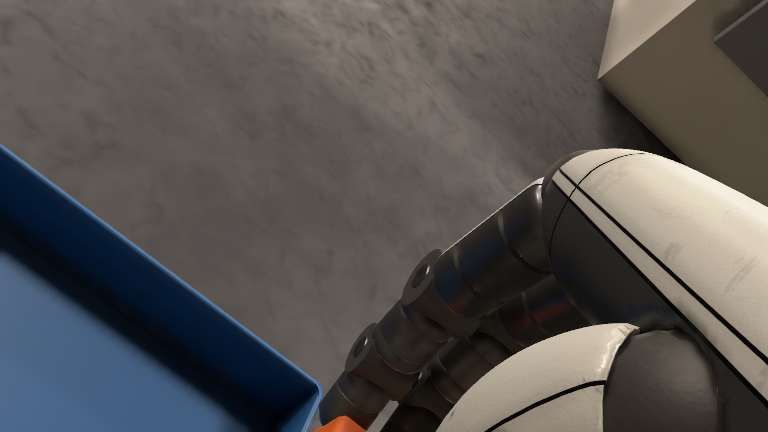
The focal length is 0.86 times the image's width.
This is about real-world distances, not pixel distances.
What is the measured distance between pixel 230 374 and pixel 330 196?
0.29 m

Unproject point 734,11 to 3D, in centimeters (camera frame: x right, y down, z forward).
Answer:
(60.8, -35.4, 115.2)

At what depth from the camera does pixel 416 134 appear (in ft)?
2.85

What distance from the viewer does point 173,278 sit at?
16.56 inches

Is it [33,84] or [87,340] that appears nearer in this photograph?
[87,340]

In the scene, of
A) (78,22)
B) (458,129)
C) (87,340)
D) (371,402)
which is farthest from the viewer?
(458,129)

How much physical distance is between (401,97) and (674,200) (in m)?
0.79

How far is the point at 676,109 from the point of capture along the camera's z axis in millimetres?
1292

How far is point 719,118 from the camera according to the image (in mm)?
1274

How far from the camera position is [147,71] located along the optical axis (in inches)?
25.94

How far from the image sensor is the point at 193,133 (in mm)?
653

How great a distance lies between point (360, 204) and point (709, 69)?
2.733 ft

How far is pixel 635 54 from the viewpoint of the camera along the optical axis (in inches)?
49.36

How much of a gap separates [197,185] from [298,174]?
119 mm

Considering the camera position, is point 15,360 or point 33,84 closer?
point 15,360

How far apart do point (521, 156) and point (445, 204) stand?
0.22m

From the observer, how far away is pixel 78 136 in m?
0.58

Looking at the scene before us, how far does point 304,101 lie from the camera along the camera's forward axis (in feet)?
2.54

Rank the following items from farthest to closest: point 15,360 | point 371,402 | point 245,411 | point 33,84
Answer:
point 33,84 > point 245,411 > point 15,360 > point 371,402

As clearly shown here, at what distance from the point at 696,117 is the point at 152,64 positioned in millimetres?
1044

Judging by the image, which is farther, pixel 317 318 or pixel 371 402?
pixel 317 318

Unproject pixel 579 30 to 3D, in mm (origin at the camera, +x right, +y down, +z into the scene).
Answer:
(409, -388, 1390)

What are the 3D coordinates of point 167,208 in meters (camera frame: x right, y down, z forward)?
(-0.193, -0.007, 0.593)
